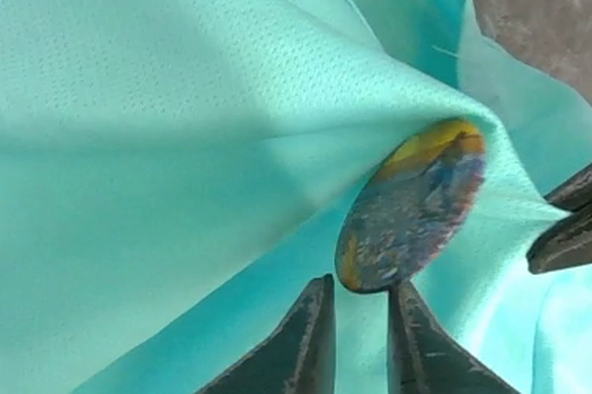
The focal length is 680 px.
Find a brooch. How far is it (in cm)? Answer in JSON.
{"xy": [413, 206], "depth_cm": 14.1}
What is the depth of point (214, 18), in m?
0.140
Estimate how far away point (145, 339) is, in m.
0.206
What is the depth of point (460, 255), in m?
0.148
